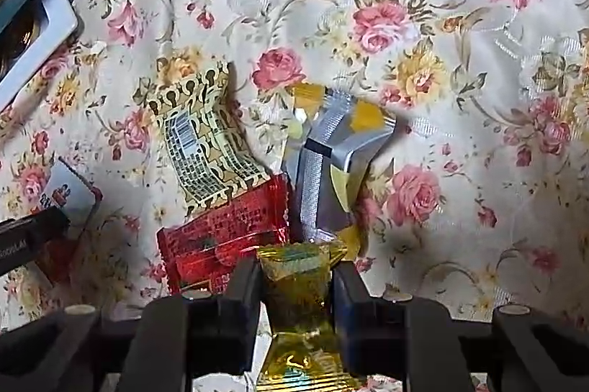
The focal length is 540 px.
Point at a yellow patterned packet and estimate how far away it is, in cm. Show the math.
Position in the image: (214, 166)
Opposite edges: (168, 153), (238, 126)
Size in pixels = sqrt((238 - 168)^2 + (153 - 126)^2) = 75 px
Physical size: about 3.9 cm
Depth = focal length * physical size / size in pixels = 540 * 3.9 / 75 = 28.1 cm
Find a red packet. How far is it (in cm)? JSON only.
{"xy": [203, 250], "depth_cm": 24.7}
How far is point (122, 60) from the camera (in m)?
0.311
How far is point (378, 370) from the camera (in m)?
0.094
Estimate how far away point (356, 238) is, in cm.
23.8
